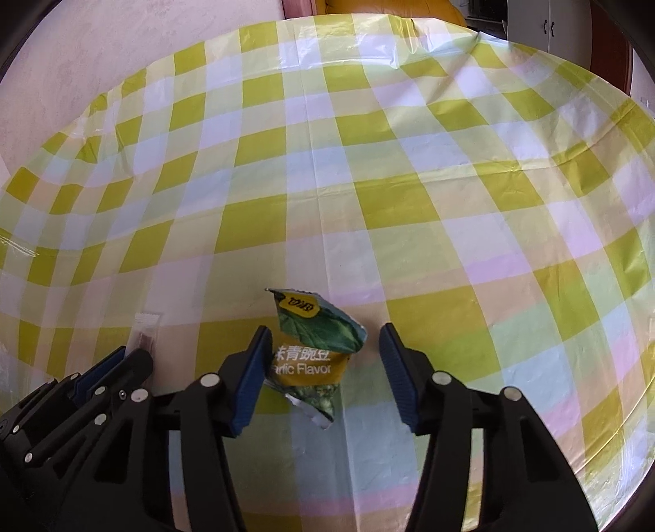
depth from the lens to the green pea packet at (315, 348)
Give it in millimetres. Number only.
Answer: 97
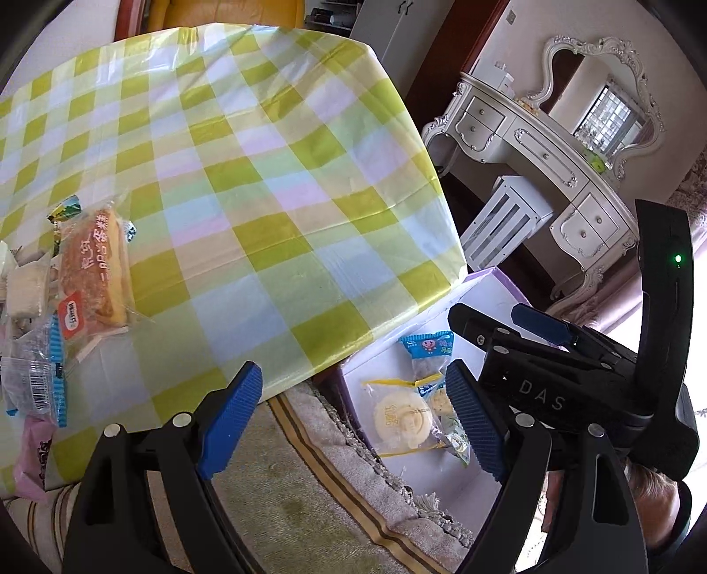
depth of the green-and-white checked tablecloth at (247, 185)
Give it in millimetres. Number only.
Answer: 258
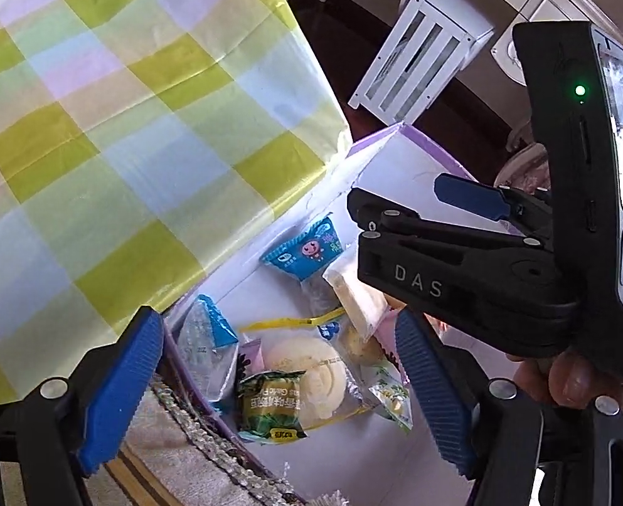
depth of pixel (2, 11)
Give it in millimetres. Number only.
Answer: 192
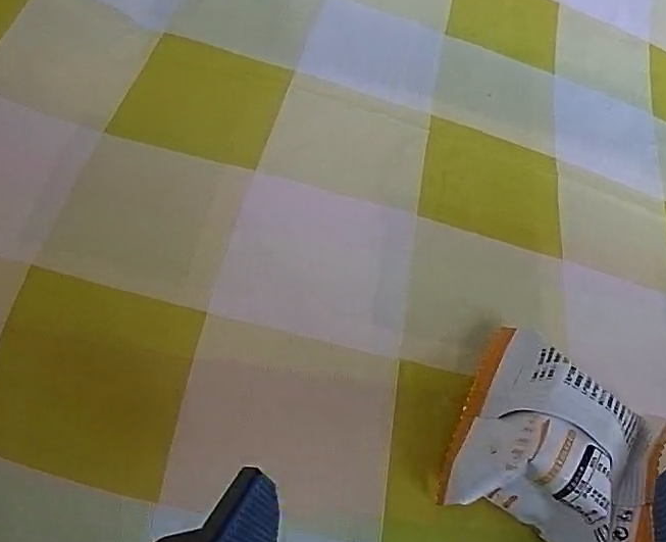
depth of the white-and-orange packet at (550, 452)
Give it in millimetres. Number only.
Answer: 142
